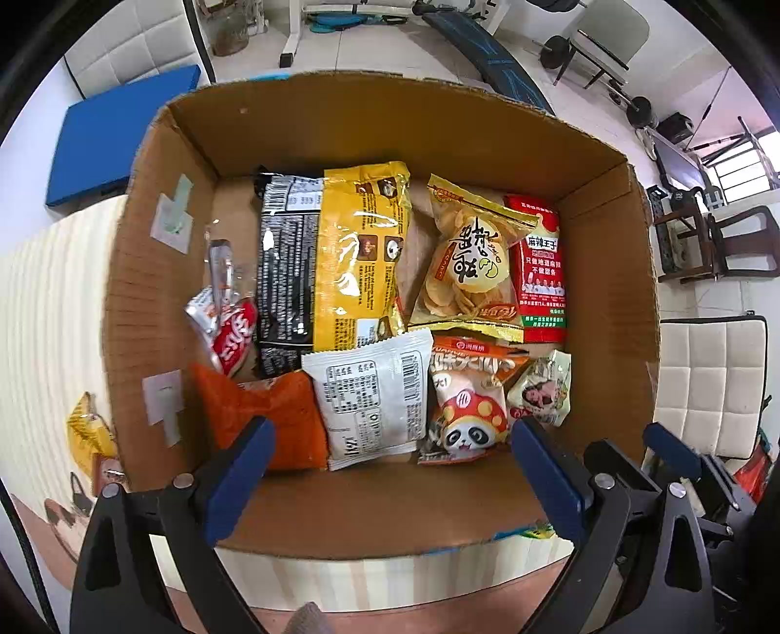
If a printed copy of the photo were rotated by 180 degrees twice, where would the cardboard box at (609, 303) be, right or left?
A. left
B. right
B
If the cardboard box at (609, 303) were slid sideways to the nearer side edge of the photo, which edge would it reach, right or left?
A. right
B. left
A
